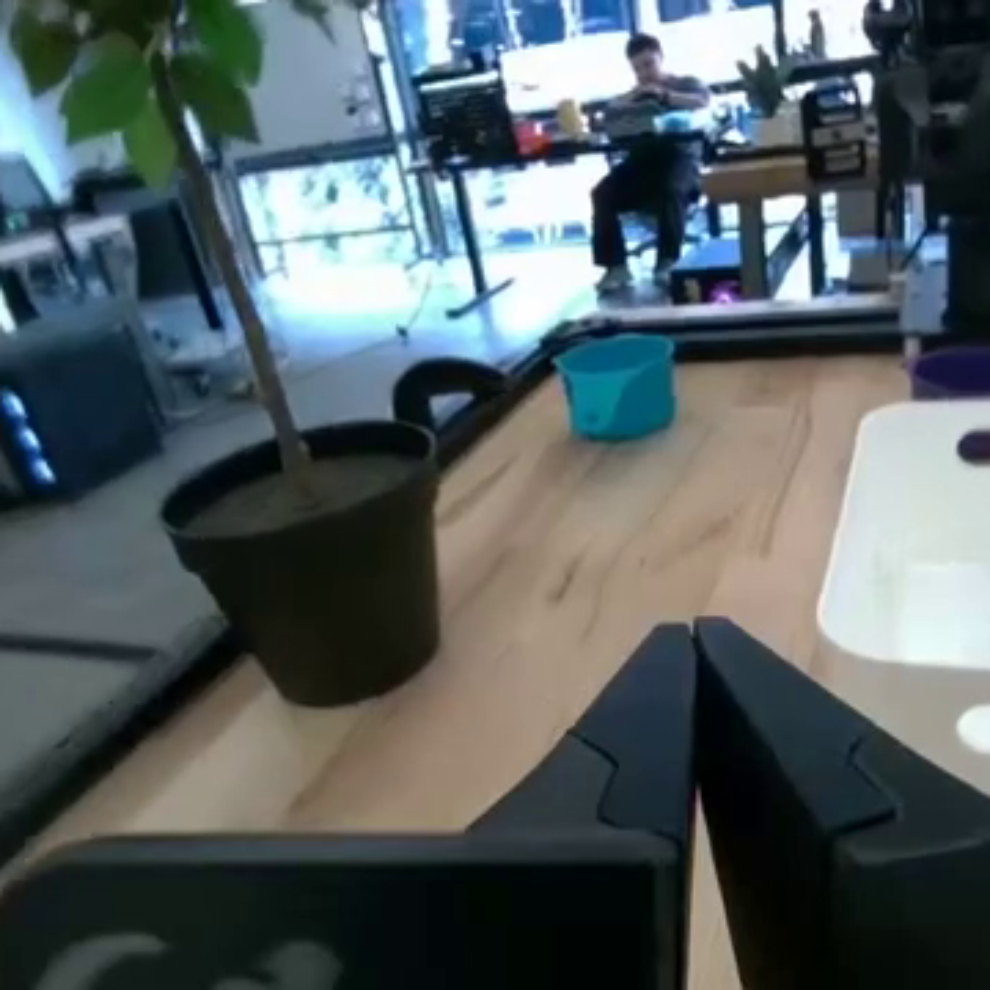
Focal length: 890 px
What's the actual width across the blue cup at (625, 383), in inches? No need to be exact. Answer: Close to 3 inches.
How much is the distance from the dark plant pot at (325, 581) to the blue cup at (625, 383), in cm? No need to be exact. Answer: The distance is about 30 centimeters.
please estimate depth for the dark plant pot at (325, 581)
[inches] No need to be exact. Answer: Maybe 14 inches.
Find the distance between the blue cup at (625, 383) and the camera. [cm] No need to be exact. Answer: Maybe 61 centimeters.
